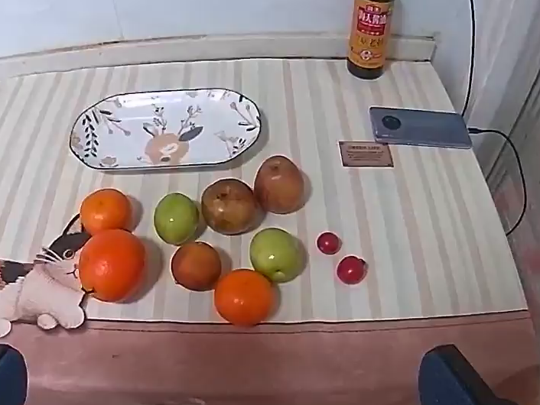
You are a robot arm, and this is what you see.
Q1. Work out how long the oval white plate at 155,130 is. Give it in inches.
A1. 11.0 inches

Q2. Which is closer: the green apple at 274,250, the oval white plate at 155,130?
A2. The green apple

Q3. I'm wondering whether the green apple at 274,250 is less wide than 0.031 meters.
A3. Nope

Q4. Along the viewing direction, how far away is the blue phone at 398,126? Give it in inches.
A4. 26.2 inches

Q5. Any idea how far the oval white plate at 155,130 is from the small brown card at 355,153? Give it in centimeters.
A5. 29.1 centimeters

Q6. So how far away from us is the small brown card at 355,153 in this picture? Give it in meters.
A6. 0.647 meters

